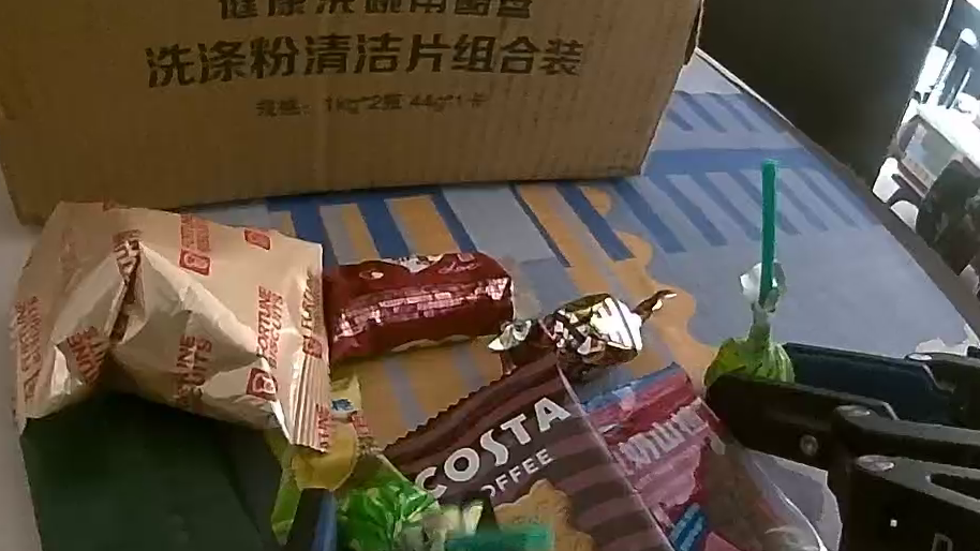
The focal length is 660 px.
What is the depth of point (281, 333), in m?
0.142
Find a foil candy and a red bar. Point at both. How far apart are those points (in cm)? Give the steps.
Foil candy: pixel (580, 328), depth ≈ 16.5 cm
Red bar: pixel (414, 301), depth ≈ 16.8 cm
Difference in the image plane ≈ 4.3 cm
Depth difference = 16.8 - 16.5 = 0.3 cm
Total distance = √(difference in the image plane² + depth difference²) = √(4.3² + 0.3²) = 4.3 cm
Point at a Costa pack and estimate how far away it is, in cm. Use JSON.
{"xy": [510, 462], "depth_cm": 13.9}
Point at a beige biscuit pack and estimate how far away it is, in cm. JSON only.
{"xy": [167, 323], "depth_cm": 12.9}
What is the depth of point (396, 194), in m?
0.226
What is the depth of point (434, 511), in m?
0.126
